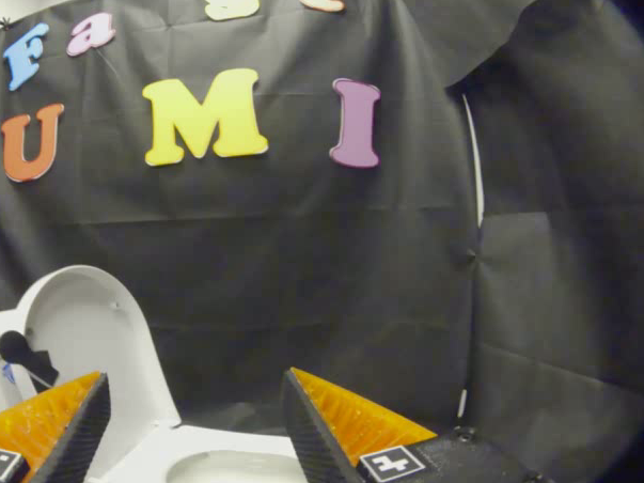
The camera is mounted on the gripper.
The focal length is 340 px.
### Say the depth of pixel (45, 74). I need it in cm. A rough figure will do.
about 89 cm

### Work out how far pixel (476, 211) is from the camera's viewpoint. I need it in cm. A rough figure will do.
about 90 cm

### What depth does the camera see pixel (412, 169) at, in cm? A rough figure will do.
about 98 cm

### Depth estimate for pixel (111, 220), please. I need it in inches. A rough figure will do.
about 39 in

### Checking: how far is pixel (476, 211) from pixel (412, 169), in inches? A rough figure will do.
about 9 in

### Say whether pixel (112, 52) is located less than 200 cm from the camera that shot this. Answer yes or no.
yes

